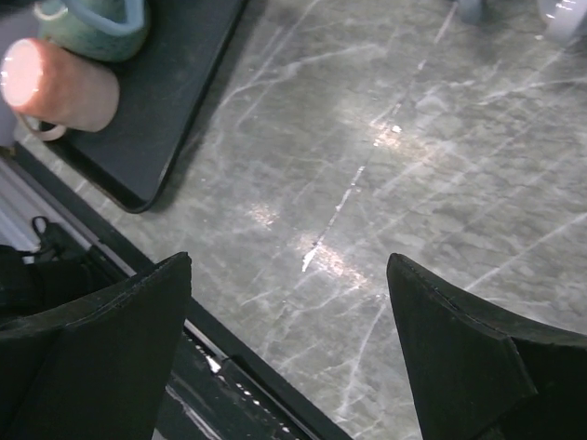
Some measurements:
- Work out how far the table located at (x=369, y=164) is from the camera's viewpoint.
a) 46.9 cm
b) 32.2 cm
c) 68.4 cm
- b
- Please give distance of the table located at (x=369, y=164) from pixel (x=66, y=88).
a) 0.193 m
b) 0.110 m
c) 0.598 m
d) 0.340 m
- d
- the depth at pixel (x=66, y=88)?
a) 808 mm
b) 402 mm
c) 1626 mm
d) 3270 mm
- b
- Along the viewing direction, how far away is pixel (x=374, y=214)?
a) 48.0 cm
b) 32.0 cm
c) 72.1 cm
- b
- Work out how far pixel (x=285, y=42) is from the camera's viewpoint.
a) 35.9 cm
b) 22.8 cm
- a
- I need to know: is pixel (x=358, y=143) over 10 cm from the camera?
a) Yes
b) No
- a
